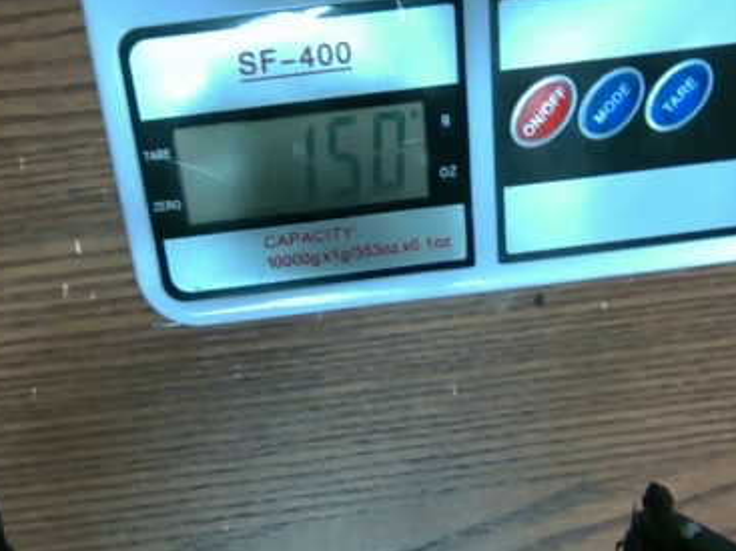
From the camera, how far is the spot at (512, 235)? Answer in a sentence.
The camera is 145 millimetres from the spot at (512, 235).
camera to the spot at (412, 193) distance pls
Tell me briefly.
Roughly 140 millimetres.
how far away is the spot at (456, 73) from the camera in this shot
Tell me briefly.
Approximately 135 millimetres.
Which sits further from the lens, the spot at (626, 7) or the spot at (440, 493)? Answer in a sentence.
I think the spot at (440, 493).
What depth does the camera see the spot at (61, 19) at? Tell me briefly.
Approximately 145 millimetres.
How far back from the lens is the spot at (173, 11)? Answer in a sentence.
It's 126 millimetres away.
